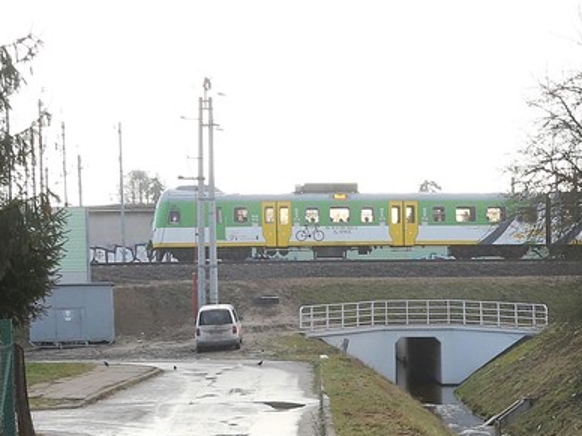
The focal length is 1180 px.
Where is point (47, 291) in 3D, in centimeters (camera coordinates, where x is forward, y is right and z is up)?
(1977, -387, -121)

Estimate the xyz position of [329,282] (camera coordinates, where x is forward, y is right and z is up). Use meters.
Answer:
(61.10, 2.00, -3.33)

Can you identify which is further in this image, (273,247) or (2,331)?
(273,247)

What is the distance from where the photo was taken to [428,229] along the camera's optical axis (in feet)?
204

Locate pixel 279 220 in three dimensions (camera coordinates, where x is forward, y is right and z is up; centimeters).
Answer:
(6372, -52, -18)

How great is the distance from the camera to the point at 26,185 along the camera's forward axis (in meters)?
19.5

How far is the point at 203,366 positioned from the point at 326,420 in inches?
670

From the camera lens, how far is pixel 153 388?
3205 cm

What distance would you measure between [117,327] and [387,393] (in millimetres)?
27920

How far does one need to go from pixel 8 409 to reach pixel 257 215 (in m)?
47.5

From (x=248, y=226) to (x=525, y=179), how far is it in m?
30.2

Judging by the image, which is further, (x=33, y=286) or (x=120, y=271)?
(x=120, y=271)

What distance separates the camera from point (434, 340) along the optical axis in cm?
6095

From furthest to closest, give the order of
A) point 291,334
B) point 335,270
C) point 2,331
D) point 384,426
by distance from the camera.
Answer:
point 335,270 → point 291,334 → point 384,426 → point 2,331

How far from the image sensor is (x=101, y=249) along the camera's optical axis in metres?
82.2

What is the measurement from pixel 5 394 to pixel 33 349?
113 ft

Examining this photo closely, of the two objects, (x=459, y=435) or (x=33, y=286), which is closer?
(x=33, y=286)

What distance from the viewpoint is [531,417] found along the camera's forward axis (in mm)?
36961

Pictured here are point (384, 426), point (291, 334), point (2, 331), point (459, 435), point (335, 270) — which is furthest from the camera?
point (335, 270)

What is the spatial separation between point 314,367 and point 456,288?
78.1 feet

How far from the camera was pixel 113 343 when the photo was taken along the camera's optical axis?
52044 mm

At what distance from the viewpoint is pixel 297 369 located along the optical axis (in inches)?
1485

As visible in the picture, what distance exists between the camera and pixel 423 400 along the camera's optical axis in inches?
2060
